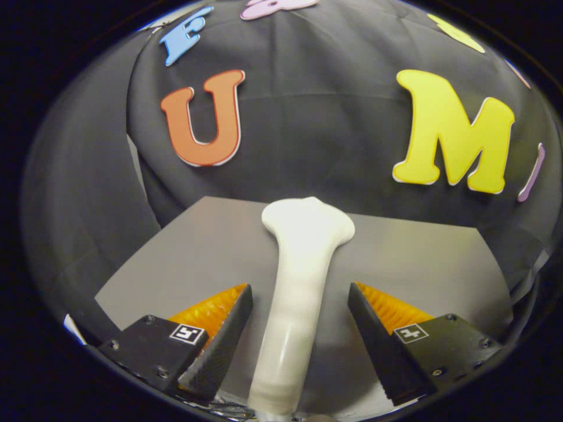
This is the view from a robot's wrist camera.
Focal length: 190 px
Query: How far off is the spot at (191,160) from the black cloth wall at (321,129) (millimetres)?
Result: about 320 millimeters
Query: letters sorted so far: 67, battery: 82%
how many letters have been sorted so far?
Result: 67 letters
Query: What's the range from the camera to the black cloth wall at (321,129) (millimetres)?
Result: about 331 millimeters
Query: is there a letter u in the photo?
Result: yes, there is
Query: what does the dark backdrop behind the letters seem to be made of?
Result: black fabric
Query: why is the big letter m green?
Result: the letter m is actually yellow, not green.
